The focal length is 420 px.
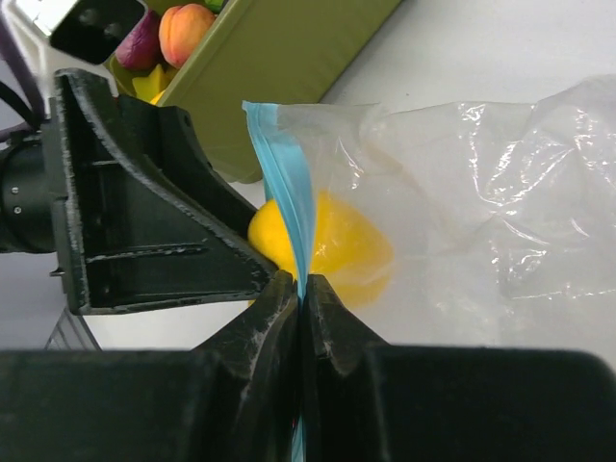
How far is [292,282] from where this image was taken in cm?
13.3

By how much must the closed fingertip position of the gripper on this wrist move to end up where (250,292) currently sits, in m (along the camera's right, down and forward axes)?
(-0.022, 0.009, 0.034)

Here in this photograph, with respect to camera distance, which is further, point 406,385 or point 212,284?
point 212,284

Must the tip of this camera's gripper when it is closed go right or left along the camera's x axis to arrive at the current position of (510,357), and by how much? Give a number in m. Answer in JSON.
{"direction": "right", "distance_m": 0.020}

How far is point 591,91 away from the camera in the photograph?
30.4 cm

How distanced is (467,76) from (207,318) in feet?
1.244

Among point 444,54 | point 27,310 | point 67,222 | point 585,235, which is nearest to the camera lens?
point 67,222

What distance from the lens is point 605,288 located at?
0.263 meters

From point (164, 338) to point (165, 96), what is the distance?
322mm

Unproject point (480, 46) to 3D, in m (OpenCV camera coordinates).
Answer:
(0.155, -0.166, 0.370)

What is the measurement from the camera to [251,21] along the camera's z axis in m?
0.341

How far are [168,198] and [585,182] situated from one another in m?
0.272

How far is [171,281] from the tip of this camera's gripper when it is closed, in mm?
68

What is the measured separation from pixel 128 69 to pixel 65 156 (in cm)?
41.7

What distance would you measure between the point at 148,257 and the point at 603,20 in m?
0.367

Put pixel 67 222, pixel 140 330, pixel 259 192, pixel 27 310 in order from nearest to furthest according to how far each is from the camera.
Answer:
1. pixel 67 222
2. pixel 259 192
3. pixel 140 330
4. pixel 27 310

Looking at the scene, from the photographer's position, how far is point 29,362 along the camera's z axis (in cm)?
3.4

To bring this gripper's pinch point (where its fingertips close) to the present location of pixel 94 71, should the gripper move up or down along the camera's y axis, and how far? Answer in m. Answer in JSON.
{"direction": "up", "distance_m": 0.104}

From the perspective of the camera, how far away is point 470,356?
3.5cm

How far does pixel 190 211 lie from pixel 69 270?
0.185ft

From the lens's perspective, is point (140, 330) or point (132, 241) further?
point (140, 330)

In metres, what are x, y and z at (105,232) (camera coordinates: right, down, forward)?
(-0.089, 0.001, 0.182)

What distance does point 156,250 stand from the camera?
182 mm

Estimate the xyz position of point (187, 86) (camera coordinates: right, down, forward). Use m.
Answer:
(-0.102, -0.122, 0.347)

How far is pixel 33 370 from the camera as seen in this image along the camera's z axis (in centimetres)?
3.4

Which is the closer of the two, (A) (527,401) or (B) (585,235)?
(A) (527,401)

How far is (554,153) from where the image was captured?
298 mm
